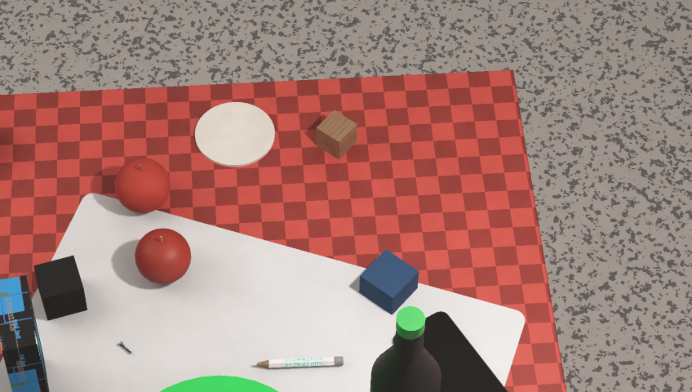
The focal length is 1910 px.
Seen from the camera, the spot at pixel column 593, row 346 lies at a depth of 11.1 ft.
The picture puts the cube @ column 60, row 287 at a depth of 7.5 ft.
Between the block @ column 388, row 282 and the spot at pixel column 37, row 56, the greater distance from the camera belongs to the spot at pixel column 37, row 56.
The estimated depth of the coaster @ column 234, row 134 from the camera is 8.1 ft.
Of the spot at pixel column 609, row 328 and the pencil @ column 302, row 362, the shallower in depth is the pencil @ column 302, row 362.
The range from the camera to the spot at pixel column 476, row 218 is 7.9 ft.
The camera depth at the spot at pixel column 139, row 263 is 7.6 ft.
